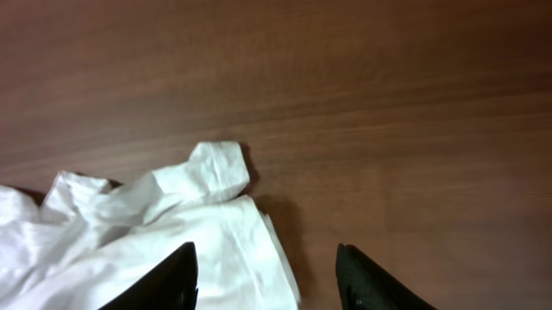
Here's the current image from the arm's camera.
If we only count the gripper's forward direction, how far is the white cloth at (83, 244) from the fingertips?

13.0 cm more.

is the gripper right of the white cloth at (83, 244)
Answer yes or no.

Yes.

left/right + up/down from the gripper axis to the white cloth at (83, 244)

It's 18.1 cm to the left and 11.5 cm down in the gripper's frame.

